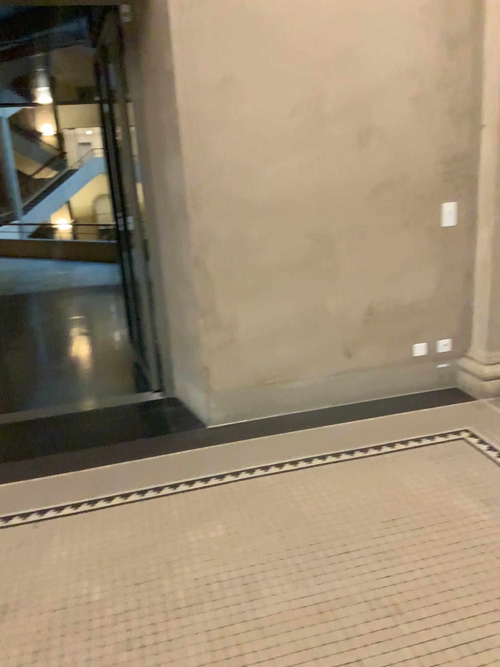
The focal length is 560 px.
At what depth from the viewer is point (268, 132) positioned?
3.12 meters

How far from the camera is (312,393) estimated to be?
3.61 metres

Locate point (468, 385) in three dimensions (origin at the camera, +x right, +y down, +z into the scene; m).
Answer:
(1.45, 0.39, 3.67)

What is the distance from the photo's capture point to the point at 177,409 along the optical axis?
3.78 metres

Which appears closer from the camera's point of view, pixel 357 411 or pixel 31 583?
pixel 31 583

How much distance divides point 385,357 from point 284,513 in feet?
4.90

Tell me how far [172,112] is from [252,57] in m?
0.52

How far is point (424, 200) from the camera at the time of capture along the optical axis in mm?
3457

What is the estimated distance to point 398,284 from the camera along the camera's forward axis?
355 cm

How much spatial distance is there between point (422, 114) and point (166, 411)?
246 centimetres

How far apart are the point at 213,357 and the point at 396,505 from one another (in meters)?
1.37

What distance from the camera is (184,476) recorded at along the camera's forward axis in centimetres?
290

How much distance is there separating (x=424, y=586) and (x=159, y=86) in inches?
108

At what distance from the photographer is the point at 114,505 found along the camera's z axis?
2.68m

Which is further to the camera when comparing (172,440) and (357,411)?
(357,411)

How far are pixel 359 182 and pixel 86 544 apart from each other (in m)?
2.44

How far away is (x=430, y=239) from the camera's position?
3525 millimetres

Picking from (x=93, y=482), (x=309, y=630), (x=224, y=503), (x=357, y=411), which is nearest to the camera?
(x=309, y=630)

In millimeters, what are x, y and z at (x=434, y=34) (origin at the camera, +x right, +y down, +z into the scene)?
(1060, -1665, 3170)

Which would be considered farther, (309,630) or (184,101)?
(184,101)

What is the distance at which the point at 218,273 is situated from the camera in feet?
10.7

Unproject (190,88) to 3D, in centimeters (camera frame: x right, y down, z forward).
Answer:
(-32, -128, 300)

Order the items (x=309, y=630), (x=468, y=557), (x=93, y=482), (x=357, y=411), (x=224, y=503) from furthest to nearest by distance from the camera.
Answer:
(x=357, y=411) > (x=93, y=482) > (x=224, y=503) > (x=468, y=557) > (x=309, y=630)
